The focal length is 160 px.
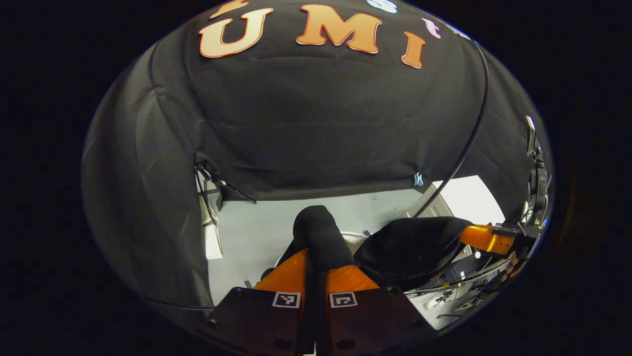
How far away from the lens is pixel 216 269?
52.6cm

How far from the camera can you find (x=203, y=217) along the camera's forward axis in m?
0.660

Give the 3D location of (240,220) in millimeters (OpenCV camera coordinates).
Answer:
(-402, 246, 761)

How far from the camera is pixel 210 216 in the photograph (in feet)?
2.250

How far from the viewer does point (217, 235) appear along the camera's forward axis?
65.2 centimetres

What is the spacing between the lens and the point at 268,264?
0.600 metres

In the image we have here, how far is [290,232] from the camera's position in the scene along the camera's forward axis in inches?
29.68

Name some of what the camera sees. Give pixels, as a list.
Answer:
- black garment (318, 230)

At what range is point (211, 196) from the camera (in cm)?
74.9

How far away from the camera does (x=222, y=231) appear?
68.7cm

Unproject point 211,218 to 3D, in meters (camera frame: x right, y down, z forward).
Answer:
(-0.554, 0.234, 0.686)
